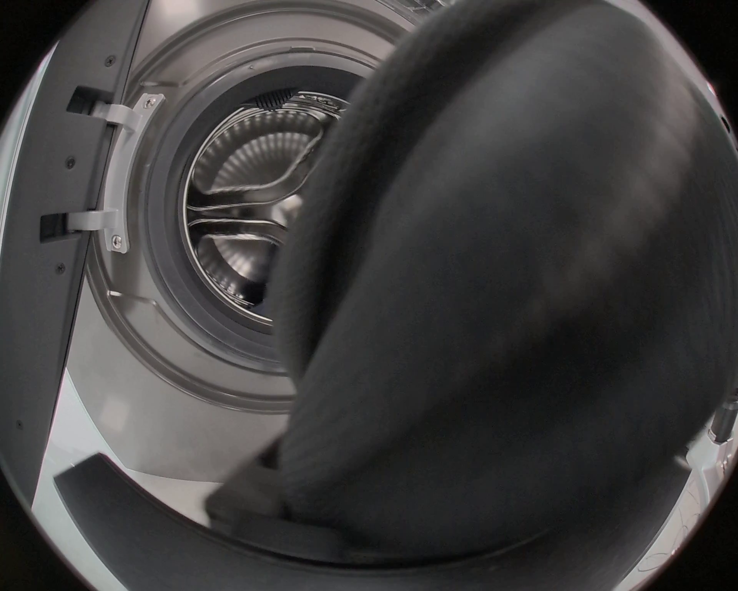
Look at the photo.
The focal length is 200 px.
**Question:** What is the Euclidean distance between the spot at pixel <213, 339> and the spot at pixel <269, 381>, in centimetres?
**Answer:** 8.3 centimeters

**Question:** What's the depth to the spot at pixel <206, 313>, in centimetres?
**Answer:** 14.9 centimeters

**Question:** Guess how far the spot at pixel <267, 430> is from the lens. Give it in centimetres.
**Answer:** 21.9 centimeters

**Question:** distance from the spot at pixel <206, 313> to the spot at pixel <200, 245>, in centimetres?
**Answer:** 30.5 centimeters

**Question:** Please identify which of the spot at pixel <200, 245> and the spot at pixel <213, 339> is nearest the camera.
**Answer:** the spot at pixel <213, 339>

**Question:** Please report the distance between the lens and the spot at pixel <269, 381>. Give it in centimetres.
**Answer:** 20.5 centimeters

**Question:** In three-dimensional space, how far apart are the spot at pixel <230, 264> and the spot at pixel <267, 430>, in centimetres?
**Answer:** 34.2 centimeters

**Question:** Compute the depth of the spot at pixel <230, 264> in camera coordinates. Give it in centimetres.
**Answer:** 38.4 centimeters

